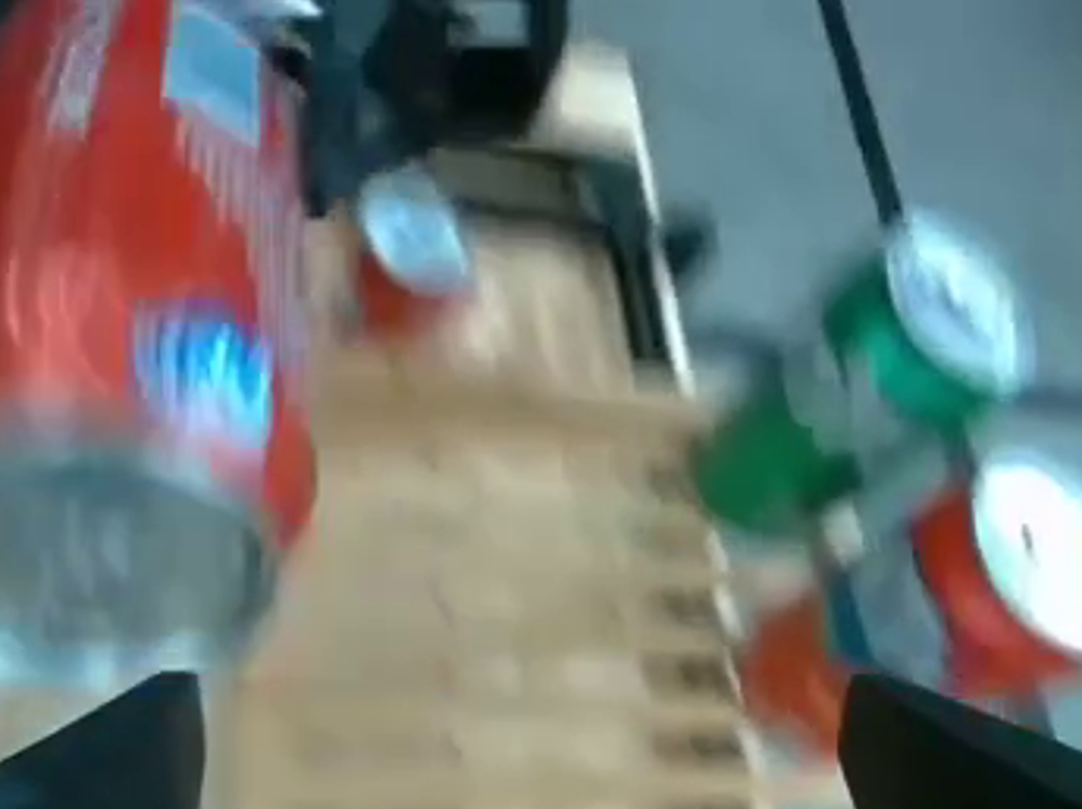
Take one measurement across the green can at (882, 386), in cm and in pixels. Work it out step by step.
Real size ~ 12.2 cm
Edge pixels: (747, 530), (997, 265)
Size in pixels = sqrt((997 - 747)**2 + (530 - 265)**2) = 364 px
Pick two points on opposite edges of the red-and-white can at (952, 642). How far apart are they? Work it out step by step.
Real size ~ 5.3 cm
Edge pixels: (880, 543), (992, 698)
Size in pixels = sqrt((992 - 880)**2 + (698 - 543)**2) = 191 px
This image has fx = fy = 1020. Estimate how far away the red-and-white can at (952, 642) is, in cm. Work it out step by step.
Distance = focal length * real size / size in pixels = 1020 * 5.3 / 191 = 28.3 cm
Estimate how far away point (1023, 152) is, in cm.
241.4
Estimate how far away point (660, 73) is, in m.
2.156
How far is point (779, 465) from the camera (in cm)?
36.1
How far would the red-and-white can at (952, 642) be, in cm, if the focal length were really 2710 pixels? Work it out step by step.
Distance = focal length * real size / size in pixels = 2710 * 5.3 / 191 = 75.2 cm
